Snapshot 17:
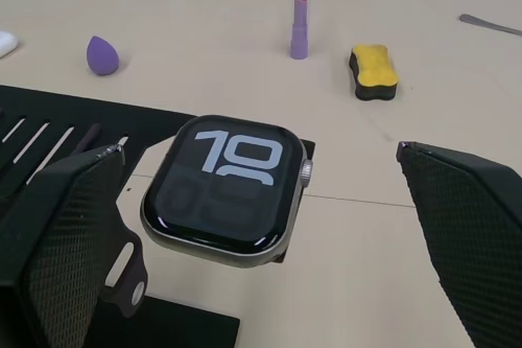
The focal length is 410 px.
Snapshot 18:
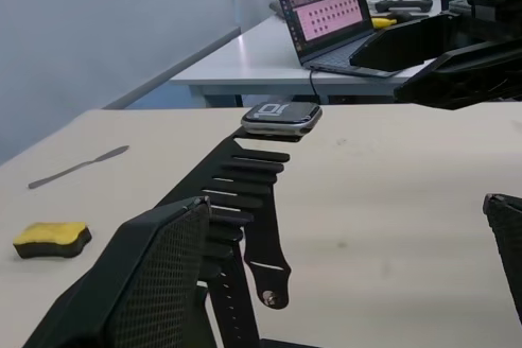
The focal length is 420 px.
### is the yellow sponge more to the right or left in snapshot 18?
left

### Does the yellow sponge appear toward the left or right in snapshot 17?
right

